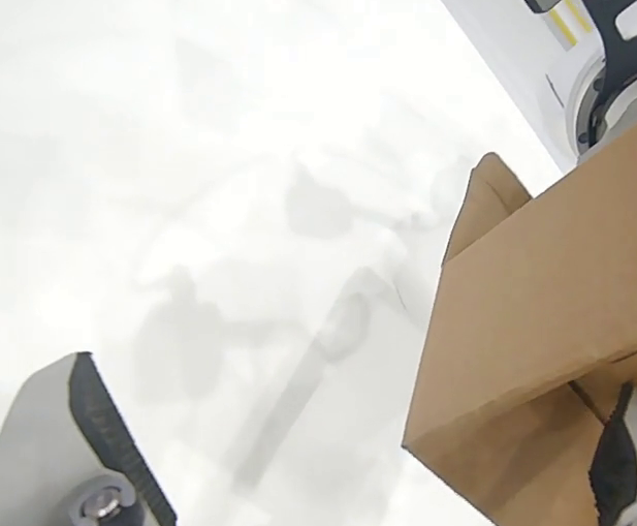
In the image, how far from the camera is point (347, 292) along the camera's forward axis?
1.071 feet

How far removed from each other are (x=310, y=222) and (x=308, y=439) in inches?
5.57

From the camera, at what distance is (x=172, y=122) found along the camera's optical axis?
313mm

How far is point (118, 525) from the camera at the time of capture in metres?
0.07

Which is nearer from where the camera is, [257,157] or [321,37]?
[257,157]

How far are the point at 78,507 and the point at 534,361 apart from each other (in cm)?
8.6

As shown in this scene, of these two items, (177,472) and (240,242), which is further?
(240,242)

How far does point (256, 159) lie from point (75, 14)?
0.391ft

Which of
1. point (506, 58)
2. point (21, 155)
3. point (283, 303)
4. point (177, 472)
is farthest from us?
point (506, 58)

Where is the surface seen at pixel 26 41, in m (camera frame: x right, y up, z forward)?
(-0.146, 0.110, 0.286)

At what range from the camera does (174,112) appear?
31.7 cm

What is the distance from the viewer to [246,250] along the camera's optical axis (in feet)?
0.98

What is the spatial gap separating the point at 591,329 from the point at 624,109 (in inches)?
6.38

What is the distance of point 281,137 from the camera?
0.35m

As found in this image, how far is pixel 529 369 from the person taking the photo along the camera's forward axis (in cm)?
9.5

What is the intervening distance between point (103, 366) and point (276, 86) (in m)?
0.23

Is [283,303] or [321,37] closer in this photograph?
[283,303]

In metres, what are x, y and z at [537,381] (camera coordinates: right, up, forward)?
(0.043, -0.023, 0.091)

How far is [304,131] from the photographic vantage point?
1.211 feet

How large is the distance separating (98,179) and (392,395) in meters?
0.20

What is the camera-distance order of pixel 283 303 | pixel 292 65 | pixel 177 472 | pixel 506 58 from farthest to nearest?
pixel 506 58, pixel 292 65, pixel 283 303, pixel 177 472

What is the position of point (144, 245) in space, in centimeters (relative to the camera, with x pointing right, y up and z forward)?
(-8.8, 0.8, 26.8)

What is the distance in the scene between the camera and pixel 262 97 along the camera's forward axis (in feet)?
1.19
